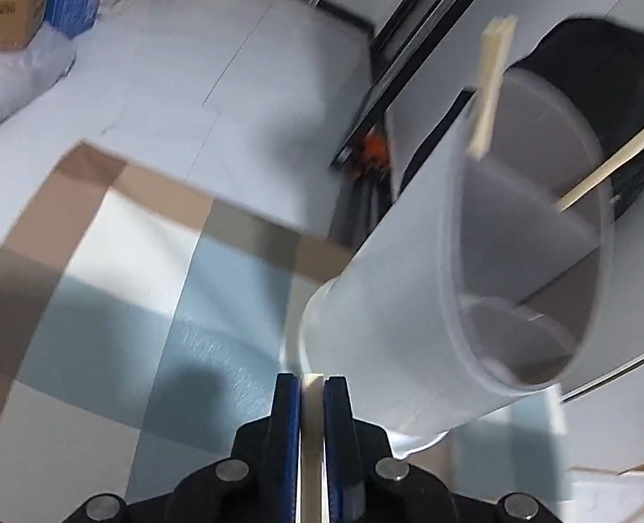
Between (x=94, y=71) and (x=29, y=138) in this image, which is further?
(x=94, y=71)

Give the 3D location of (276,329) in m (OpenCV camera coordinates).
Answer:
(-0.026, 0.038, 0.234)

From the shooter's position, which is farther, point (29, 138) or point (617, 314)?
point (29, 138)

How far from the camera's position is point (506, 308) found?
158mm

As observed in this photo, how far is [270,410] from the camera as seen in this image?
0.204 meters

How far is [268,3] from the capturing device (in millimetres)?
1706

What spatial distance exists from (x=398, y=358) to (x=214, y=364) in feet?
0.321

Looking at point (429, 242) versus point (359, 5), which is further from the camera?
point (359, 5)

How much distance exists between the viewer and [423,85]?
1.152 metres

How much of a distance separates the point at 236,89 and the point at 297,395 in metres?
1.174

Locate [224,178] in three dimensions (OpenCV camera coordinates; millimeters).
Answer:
(-215, -186, 893)

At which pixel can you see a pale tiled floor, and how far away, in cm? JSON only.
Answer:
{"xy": [188, 29], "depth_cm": 122.0}

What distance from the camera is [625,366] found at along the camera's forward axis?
1.166ft

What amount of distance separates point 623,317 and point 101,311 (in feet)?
1.601

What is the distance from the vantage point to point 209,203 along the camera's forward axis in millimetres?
263

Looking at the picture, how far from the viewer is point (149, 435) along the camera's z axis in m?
0.165

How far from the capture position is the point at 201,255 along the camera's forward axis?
0.778 feet

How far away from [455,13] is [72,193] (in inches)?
32.56
